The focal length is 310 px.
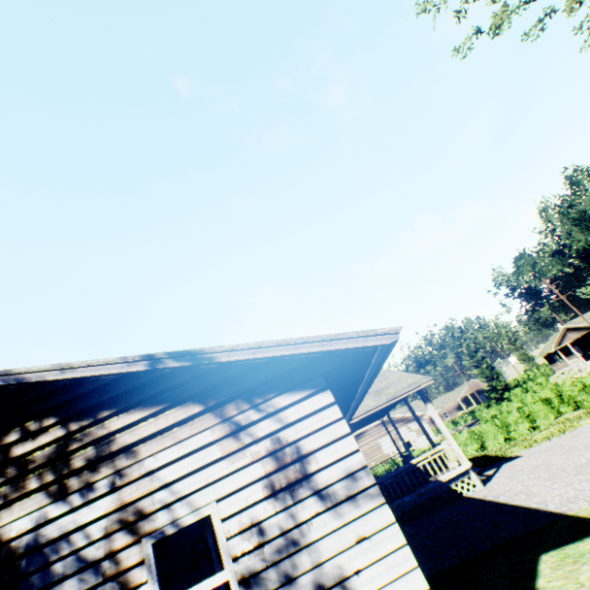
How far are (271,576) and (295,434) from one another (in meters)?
1.64

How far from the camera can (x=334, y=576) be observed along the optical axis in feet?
12.2

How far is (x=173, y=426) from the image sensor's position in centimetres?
471

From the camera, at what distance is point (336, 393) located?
22.5 feet

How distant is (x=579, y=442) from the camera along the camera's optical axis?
13.5m

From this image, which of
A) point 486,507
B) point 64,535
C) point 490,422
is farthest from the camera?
point 490,422

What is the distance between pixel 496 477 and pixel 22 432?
16090mm

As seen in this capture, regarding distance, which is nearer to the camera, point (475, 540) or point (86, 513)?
point (86, 513)

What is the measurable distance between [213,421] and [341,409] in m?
5.68

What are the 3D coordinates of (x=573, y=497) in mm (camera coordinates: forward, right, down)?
(7918, 7061, 5169)

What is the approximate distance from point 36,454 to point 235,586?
3.53 meters

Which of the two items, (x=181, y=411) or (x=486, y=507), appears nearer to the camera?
(x=181, y=411)

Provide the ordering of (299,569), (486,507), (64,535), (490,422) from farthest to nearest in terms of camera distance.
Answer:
(490,422)
(486,507)
(64,535)
(299,569)

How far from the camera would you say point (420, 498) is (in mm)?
12313

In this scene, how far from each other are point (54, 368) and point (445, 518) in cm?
1206

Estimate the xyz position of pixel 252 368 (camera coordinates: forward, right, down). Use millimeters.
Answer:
(5073, -700, 1230)

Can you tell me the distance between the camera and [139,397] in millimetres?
4969

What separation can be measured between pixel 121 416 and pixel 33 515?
1.60 m

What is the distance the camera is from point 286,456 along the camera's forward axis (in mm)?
4399

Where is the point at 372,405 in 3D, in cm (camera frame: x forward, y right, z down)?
(1393, 344, 501)

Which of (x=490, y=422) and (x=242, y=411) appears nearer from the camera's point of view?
(x=242, y=411)

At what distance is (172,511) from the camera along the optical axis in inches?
164

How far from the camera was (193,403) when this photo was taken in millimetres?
4863
